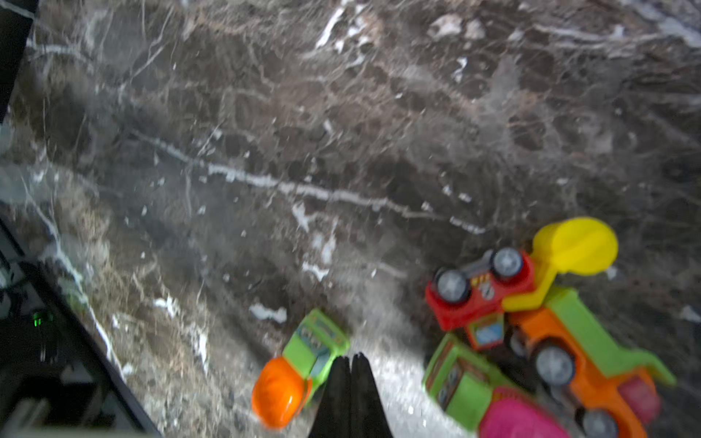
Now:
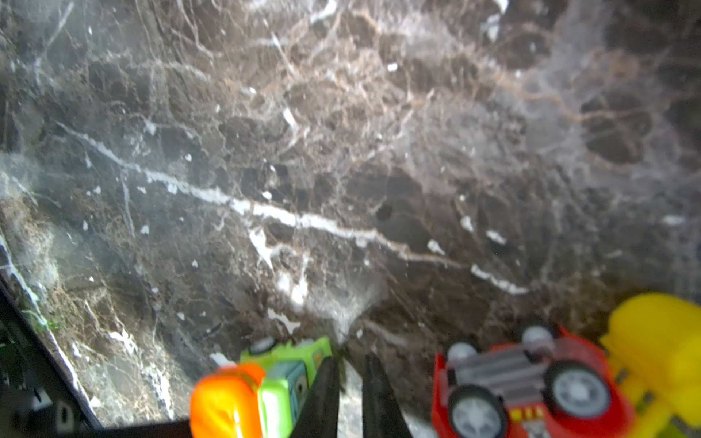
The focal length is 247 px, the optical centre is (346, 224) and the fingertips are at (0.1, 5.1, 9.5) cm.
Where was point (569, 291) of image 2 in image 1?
[510, 228]
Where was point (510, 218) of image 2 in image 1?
[472, 185]
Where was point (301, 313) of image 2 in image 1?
[329, 263]
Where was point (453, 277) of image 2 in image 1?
[438, 226]
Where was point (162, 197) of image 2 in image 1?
[220, 184]
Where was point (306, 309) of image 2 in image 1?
[333, 260]
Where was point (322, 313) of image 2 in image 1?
[345, 261]
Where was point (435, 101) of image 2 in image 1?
[425, 116]
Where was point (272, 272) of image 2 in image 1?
[307, 235]
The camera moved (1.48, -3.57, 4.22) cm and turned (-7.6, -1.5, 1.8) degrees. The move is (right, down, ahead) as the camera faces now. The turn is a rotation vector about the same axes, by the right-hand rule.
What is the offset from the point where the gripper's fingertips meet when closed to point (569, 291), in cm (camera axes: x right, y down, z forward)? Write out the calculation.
In image 1: (510, 228)
Lens distortion: small
Without the rotation = (510, 228) rotated by (7.6, 1.5, -1.8) degrees = (520, 189)
Shift in y = 189 − 291 = -102 px
Pixels from centre = 189 − 224 = -35 px
Depth = (focal length × move down − pixels from centre × move ahead) / shift = (247 × (-3.57) − (-35) × 4.22) / (-102) = (-881.79 − (-147.7)) / (-102) = -734.09 / (-102) = 7.2 cm
Right of the camera ≈ 6.5 cm
Down from the camera ≈ 1.8 cm
From the fingertips = (right, down, depth) − fingertips = (6.5, 1.8, 7.2) − (0.1, 5.1, 9.5) = (6.4, -3.3, -2.3) cm
Is that point where the fingertips would close? no
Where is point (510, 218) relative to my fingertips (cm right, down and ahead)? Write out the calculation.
In image 1: (472, 185)
Lens distortion: small
Without the rotation = (472, 185) rotated by (7.6, 1.5, -1.8) degrees = (483, 145)
Shift in y = 145 − 218 = -73 px
Pixels from centre = 145 − 224 = -79 px
Depth = (focal length × move down − pixels from centre × move ahead) / shift = (247 × (-3.57) − (-79) × 4.22) / (-73) = (-881.79 − (-333.38)) / (-73) = -548.41 / (-73) = 7.5 cm
Right of the camera = (x − centre x) × depth / focal length = (510 − 346) × 7.5 / 247 = 5.0 cm
Down from the camera = (y − centre y) × depth / focal length = (218 − 224) × 7.5 / 247 = -0.2 cm
From the fingertips = (right, down, depth) − fingertips = (5.0, -0.2, 7.5) − (0.1, 5.1, 9.5) = (4.9, -5.3, -2.0) cm
Is that point where the fingertips would close? no
